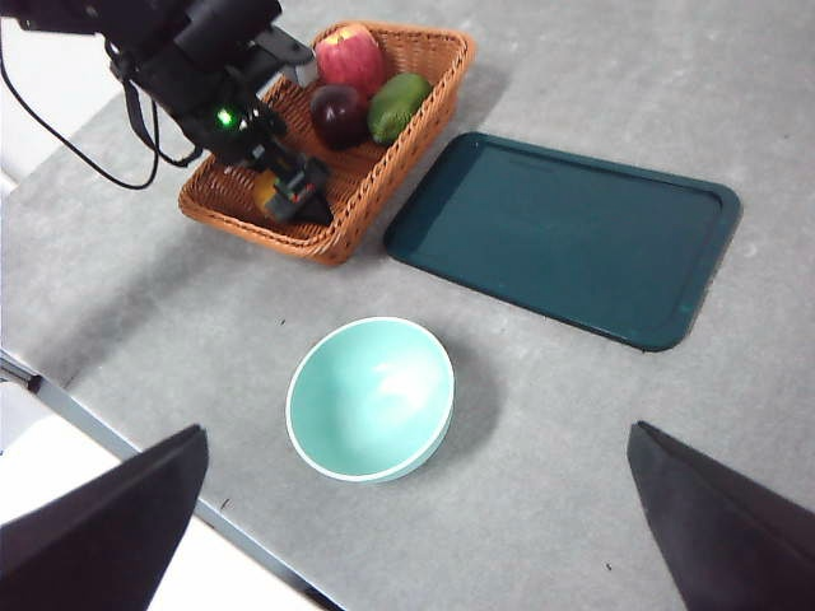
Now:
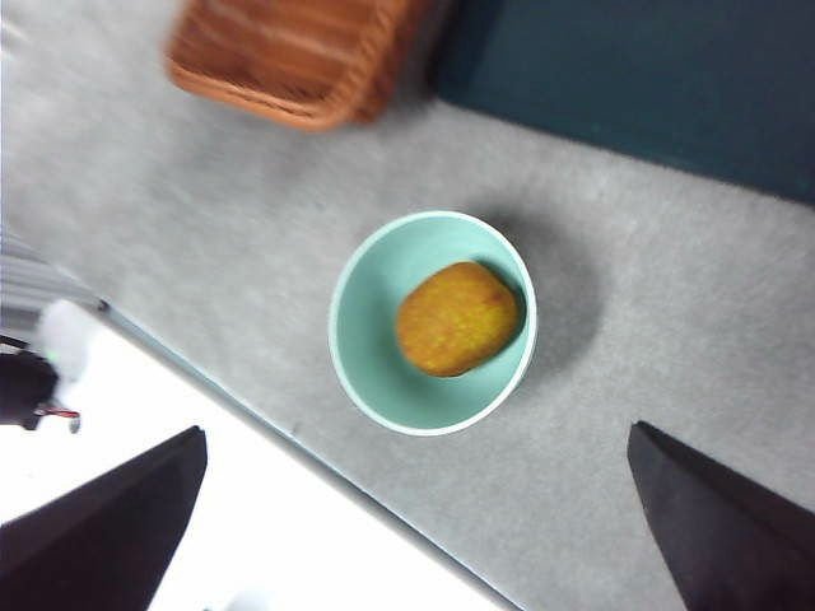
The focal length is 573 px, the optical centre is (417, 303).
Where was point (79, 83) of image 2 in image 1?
[81, 208]
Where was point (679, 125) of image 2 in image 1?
[555, 291]
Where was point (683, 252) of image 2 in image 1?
[557, 373]
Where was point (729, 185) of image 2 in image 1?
[587, 331]
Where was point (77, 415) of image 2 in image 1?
out of view
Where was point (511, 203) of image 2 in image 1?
[438, 330]
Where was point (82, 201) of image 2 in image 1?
[56, 299]
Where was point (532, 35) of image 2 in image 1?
[462, 225]
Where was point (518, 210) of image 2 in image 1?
[443, 335]
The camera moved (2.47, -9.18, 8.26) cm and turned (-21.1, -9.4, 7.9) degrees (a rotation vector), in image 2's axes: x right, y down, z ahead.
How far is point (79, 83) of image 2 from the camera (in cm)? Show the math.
In image 1: (81, 208)
Lens distortion: small
With the camera's turn undone = (81, 208) rotated by (21.1, 9.4, -7.9) degrees = (142, 31)
Disparity in x = 142 − 79 = 63 px
Pixels from centre = 142 − 417 = -275 px
Depth = (focal length × move right − pixels from centre × move ahead) / disparity = (573 × 2.47 − (-275) × 8.26) / 63 = (1415.31 − (-2271.5)) / 63 = 3686.81 / 63 = 58.5 cm
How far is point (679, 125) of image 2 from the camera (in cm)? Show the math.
In image 1: (555, 291)
Lens distortion: small
With the camera's turn undone = (555, 291) rotated by (21.1, 9.4, -7.9) degrees = (659, 31)
Disparity in y = 31 − 125 = -94 px
Pixels from centre = 31 − 303 = -272 px
Depth = (focal length × move down − pixels from centre × move ahead) / disparity = (573 × (-9.18) − (-272) × 8.26) / (-94) = (-5260.14 − (-2246.72)) / (-94) = -3013.42 / (-94) = 32.1 cm
